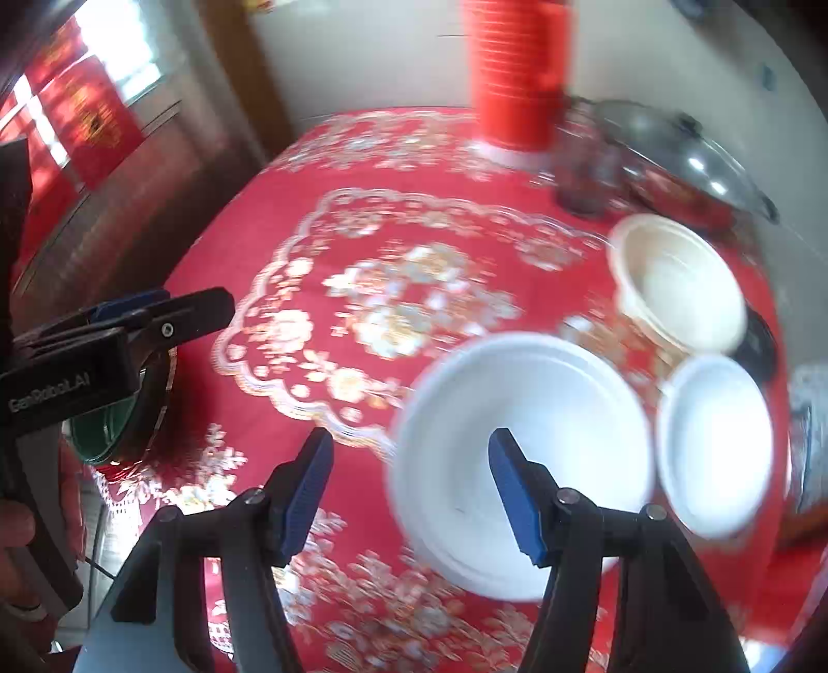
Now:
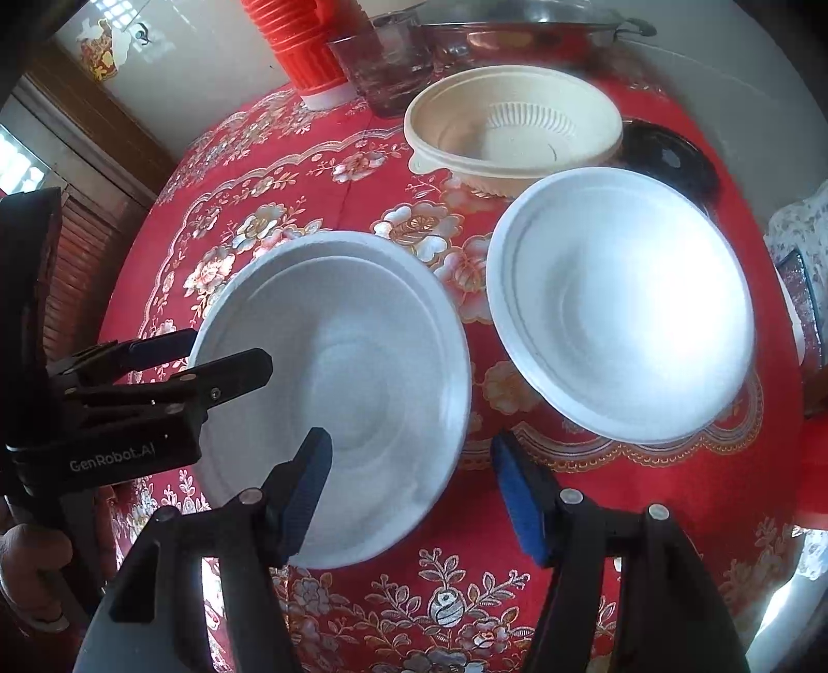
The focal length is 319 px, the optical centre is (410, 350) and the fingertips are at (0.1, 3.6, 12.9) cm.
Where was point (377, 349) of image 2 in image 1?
[560, 441]
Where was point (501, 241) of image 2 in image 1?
[674, 399]
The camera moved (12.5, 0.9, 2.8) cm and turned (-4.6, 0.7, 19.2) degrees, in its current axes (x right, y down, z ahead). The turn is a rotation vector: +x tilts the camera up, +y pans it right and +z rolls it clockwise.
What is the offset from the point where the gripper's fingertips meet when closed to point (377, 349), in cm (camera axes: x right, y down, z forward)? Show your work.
In image 1: (560, 441)
Lens distortion: too large to triangulate
Estimated depth ≈ 16.1 cm
Right of the camera = (x − centre x) × depth ÷ focal length = (377 − 410) × 16.1 ÷ 319 = -1.7 cm
Down from the camera = (y − centre y) × depth ÷ focal length = (349 − 350) × 16.1 ÷ 319 = -0.1 cm
Offset = (right, down, depth) − fingertips = (-1.7, -0.1, 16.1) − (0.1, 3.6, 12.9) = (-1.8, -3.7, 3.2) cm
Would closing now pinch that exact spot? no
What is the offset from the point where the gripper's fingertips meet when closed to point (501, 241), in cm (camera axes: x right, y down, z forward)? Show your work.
In image 1: (674, 399)
Lens distortion: too large to triangulate
Estimated depth ≈ 12.3 cm
Right of the camera ≈ 3.8 cm
Down from the camera ≈ -4.5 cm
Offset = (right, down, depth) − fingertips = (3.8, -4.5, 12.3) − (0.1, 3.6, 12.9) = (3.7, -8.1, -0.6) cm
Would closing now pinch that exact spot? no
